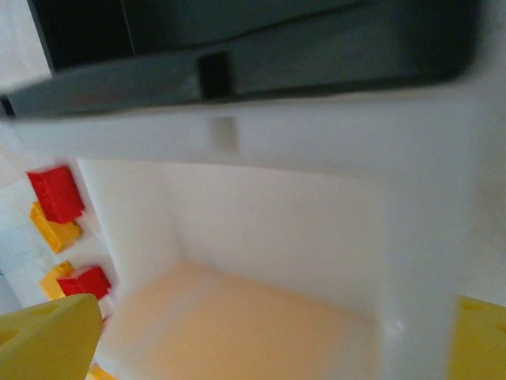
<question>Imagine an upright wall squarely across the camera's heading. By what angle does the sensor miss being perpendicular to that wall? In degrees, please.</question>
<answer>42 deg</answer>
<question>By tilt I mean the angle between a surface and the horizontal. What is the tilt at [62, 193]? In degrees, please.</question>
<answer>68 deg</answer>
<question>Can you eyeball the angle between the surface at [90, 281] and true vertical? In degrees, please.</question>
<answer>7 deg</answer>
